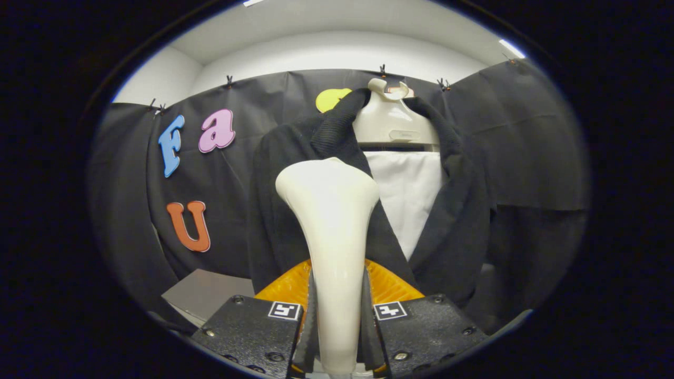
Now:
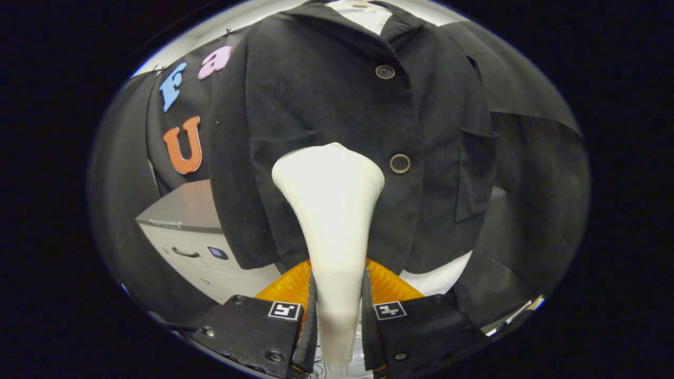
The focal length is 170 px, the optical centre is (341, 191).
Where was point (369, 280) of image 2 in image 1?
on the gripper
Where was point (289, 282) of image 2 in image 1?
on the gripper
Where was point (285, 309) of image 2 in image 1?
on the gripper
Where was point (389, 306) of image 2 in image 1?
on the gripper
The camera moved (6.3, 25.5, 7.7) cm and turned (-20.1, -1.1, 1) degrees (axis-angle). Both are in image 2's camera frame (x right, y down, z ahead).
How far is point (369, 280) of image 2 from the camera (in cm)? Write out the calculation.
Match in image 1: it moves with the camera, so can't triangulate
Depth ≈ 9.8 cm
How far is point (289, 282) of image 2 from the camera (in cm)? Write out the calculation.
Match in image 1: it moves with the camera, so can't triangulate
Depth ≈ 9.3 cm
